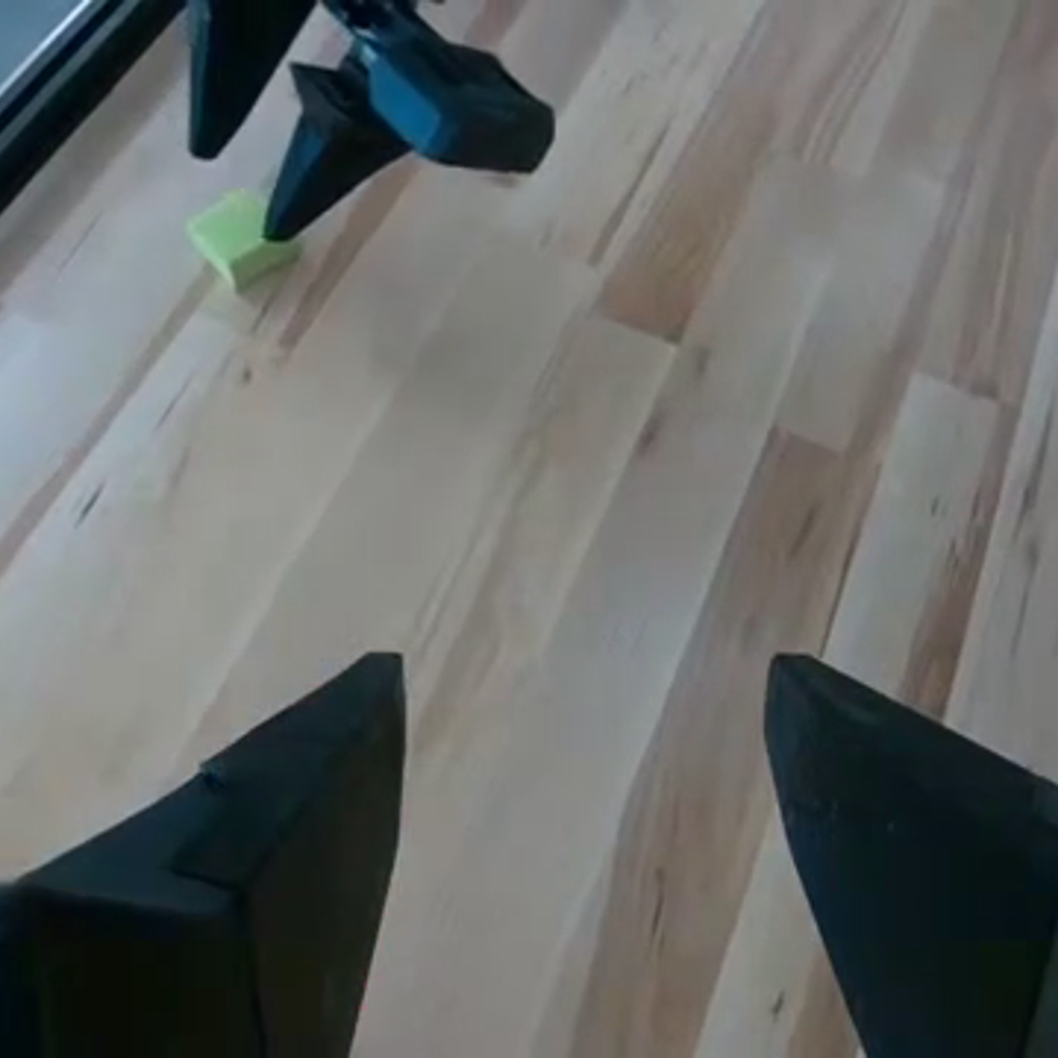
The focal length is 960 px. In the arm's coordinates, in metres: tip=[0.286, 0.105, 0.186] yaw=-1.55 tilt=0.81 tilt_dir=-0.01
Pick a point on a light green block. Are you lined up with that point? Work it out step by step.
Light green block: pixel (224, 233)
Spot straight below the gripper: (529, 894)
Gap right in the picture ≈ -0.123 m
Gap up in the picture ≈ 0.247 m
Picture right, in the arm's axes = (cos(yaw), sin(yaw)) = (cos(-1.55), sin(-1.55)) = (0.021, -1.000)
Picture up, in the arm's axes = (-sin(yaw), cos(yaw)) = (1.000, 0.021)
Move = gap right · picture right + gap up · picture up = -0.123 · (0.021, -1.000) + 0.247 · (1.000, 0.021) = (0.244, 0.128) m
Goal = tip + move = (0.286, 0.105) + (0.244, 0.128) = (0.530, 0.233) m
Length of the move = √(0.244² + 0.128²) = 0.276 m
Lined up (within 0.02 m)? 0.276 ≥ 0.02, so no
